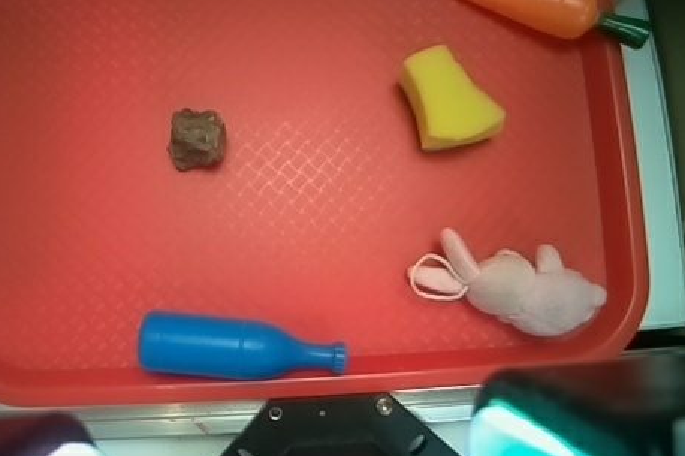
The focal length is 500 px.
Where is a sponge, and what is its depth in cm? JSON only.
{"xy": [450, 99], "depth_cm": 29.3}
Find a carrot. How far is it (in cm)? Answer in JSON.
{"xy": [522, 3], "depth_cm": 29.9}
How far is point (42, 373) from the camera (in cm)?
29.6
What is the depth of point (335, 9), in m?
0.313
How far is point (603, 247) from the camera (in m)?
0.304
